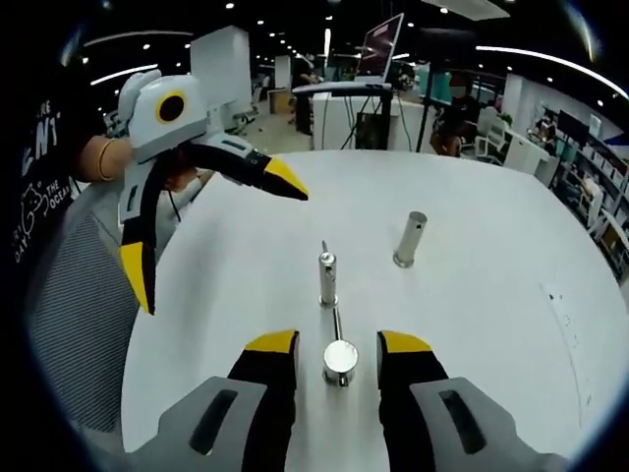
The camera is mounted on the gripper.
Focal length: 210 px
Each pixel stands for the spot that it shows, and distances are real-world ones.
[request] What is the direct line distance between pixel 280,295 and pixel 473,285?
[reply] I'd say 224 mm.
[request] What's the range from the camera to pixel 473,285?
[reply] Roughly 203 mm from the viewpoint.
[request] Depth to pixel 294,180, please.
[reply] Estimated at 178 mm.
[request] I'd like the distance from the camera to pixel 269,109.
[reply] Around 4171 mm.
[request] What distance is pixel 490,159 from the camera at?
[reply] That's 2453 mm.
[request] What's the distance to pixel 270,221 from the camera position?
[reply] Roughly 292 mm from the viewpoint.
